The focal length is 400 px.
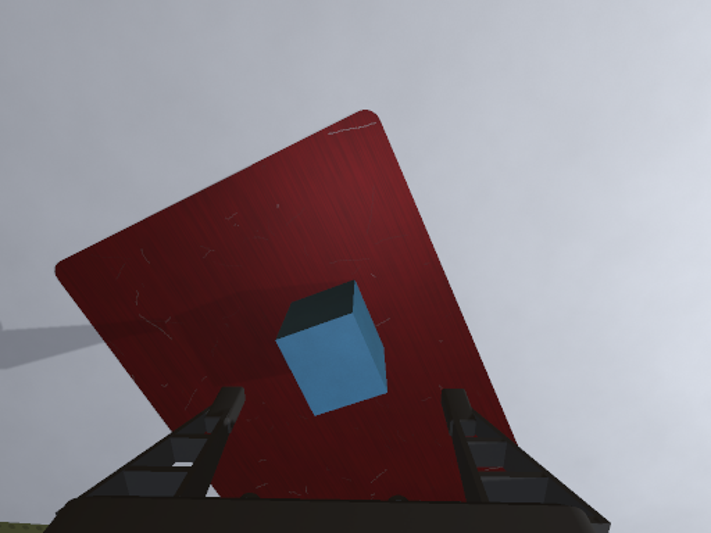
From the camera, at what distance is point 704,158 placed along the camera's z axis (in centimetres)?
23.0

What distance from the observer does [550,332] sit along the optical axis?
0.268 metres

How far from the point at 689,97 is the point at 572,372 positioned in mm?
178

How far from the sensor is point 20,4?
213 millimetres

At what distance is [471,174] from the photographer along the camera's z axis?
0.236 m

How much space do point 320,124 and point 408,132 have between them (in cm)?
5.1

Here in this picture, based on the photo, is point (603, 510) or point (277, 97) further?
point (603, 510)

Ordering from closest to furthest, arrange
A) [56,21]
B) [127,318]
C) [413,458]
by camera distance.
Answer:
[56,21], [127,318], [413,458]

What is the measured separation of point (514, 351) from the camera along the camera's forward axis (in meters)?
0.273

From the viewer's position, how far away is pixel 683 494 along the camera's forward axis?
1.017 feet

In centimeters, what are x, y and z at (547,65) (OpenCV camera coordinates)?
(10.3, -10.8, 21.7)

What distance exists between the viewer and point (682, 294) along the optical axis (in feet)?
0.844

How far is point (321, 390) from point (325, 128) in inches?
5.84

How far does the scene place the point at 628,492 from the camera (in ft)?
1.018

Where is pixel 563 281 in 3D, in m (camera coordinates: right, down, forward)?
(0.132, 0.009, 0.256)

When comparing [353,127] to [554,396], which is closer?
[353,127]

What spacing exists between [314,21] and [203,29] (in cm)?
5.9
